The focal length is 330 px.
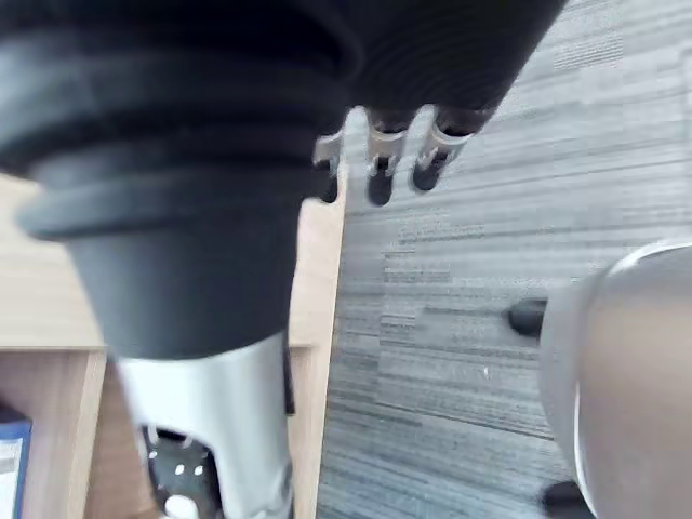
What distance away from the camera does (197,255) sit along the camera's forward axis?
0.052m

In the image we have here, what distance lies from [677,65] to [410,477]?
821 millimetres

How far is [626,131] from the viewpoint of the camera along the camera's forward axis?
1.697ft

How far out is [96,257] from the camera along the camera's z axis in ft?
0.168

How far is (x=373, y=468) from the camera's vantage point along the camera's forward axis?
62.5 centimetres

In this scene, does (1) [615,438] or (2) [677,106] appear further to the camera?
(2) [677,106]

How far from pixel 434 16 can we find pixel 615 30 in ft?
2.569

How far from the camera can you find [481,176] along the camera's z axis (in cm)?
62.6

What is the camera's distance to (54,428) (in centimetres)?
37.4

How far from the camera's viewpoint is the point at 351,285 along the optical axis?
2.399 feet

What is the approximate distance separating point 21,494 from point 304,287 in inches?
19.94

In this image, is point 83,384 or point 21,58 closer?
point 21,58

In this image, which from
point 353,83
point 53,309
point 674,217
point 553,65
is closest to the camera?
point 353,83

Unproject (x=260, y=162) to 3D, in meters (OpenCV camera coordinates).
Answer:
(-0.013, -0.018, 0.053)

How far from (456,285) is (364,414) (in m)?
0.315

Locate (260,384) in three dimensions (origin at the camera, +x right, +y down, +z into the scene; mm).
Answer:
(-15, 21, 62)

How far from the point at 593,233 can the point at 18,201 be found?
2.405ft

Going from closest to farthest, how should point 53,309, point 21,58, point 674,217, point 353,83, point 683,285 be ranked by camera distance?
1. point 21,58
2. point 353,83
3. point 683,285
4. point 53,309
5. point 674,217

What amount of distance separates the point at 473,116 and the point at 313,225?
0.621 metres

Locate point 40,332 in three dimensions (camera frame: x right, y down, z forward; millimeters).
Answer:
(-282, 56, 304)

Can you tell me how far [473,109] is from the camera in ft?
0.301

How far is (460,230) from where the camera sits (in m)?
0.628

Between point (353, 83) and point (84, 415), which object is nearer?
point (353, 83)
